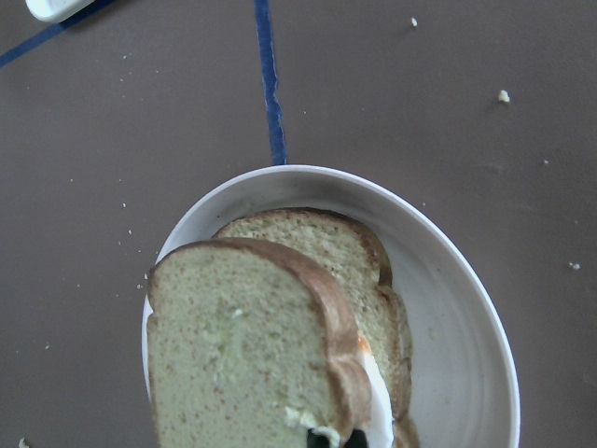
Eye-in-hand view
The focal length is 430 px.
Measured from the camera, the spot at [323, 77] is 228 millimetres away.
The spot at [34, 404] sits 370 millimetres from the camera.
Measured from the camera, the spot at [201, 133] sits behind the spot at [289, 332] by 111 millimetres.
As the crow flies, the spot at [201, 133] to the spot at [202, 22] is 67 millimetres.
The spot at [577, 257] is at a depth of 176 millimetres.
